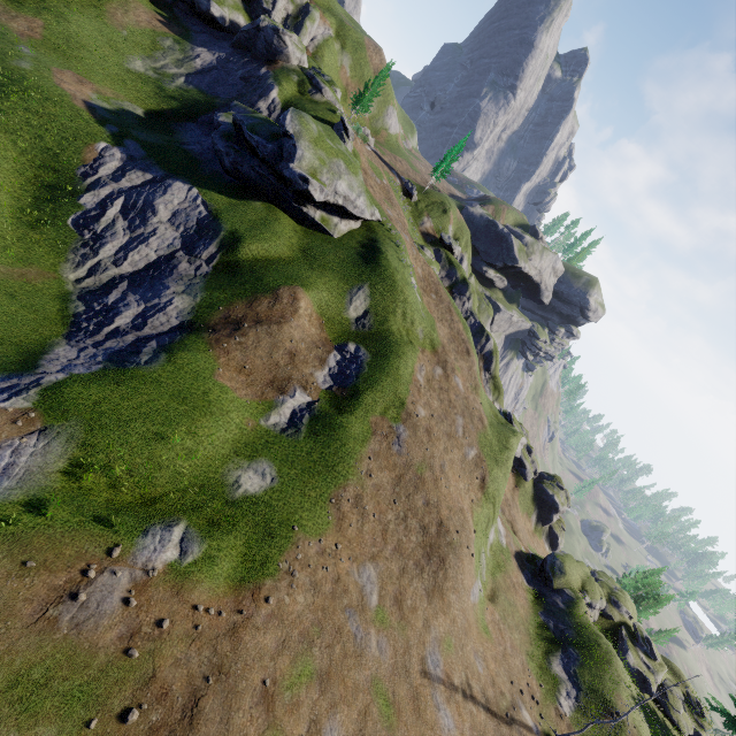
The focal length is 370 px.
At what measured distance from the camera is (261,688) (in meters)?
12.9

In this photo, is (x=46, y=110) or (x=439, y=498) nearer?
(x=439, y=498)

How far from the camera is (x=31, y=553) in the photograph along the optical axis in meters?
12.1

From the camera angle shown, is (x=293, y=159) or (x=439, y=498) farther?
(x=293, y=159)

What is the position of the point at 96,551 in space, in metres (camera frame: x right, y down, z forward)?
(-9.65, 6.51, 13.06)

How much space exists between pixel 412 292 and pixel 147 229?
23018mm

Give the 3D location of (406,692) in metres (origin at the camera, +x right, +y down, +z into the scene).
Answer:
(1.72, 14.51, 16.44)

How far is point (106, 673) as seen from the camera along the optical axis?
11055 mm

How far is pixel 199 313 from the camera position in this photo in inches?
1006

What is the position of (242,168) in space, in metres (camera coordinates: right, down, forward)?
(-11.24, -17.81, 32.84)

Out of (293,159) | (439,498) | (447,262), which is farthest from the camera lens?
(447,262)

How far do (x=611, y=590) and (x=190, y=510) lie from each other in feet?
145

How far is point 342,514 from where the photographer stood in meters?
20.4

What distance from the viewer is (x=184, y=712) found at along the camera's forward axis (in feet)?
37.1

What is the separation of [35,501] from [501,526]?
122 ft

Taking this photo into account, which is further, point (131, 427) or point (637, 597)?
point (637, 597)

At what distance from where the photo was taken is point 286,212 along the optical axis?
34812 millimetres

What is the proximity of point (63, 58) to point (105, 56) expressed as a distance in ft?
15.5

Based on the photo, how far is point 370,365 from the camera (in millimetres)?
29250

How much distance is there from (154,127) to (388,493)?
132ft

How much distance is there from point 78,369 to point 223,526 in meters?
10.8

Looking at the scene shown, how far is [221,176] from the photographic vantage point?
33.1 m

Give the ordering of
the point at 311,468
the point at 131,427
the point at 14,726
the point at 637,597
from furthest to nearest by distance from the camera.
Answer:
the point at 637,597 → the point at 311,468 → the point at 131,427 → the point at 14,726
